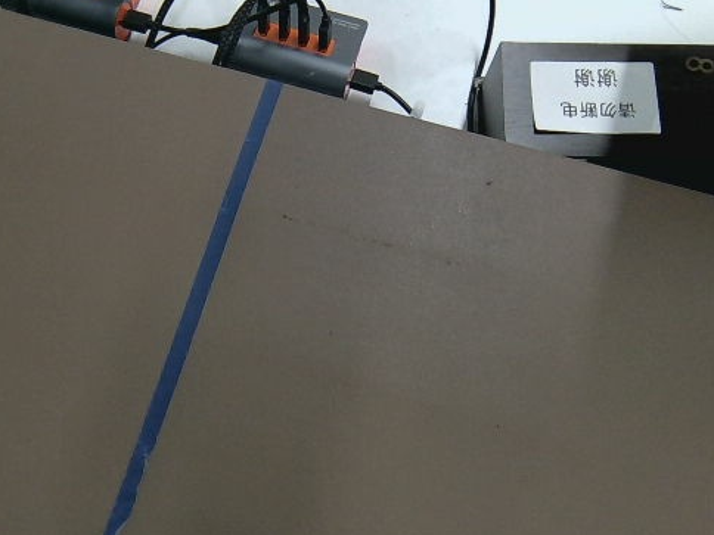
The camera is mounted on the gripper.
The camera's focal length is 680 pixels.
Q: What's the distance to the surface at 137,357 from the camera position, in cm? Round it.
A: That's 36 cm.
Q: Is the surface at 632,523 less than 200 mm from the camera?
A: No.
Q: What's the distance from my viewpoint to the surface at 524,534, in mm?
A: It's about 350 mm away.
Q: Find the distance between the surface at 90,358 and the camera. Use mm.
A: Somewhere near 360 mm.
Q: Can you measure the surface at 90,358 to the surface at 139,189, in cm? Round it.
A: Approximately 10 cm.
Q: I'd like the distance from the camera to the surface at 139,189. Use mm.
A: The camera is 385 mm from the surface at 139,189.
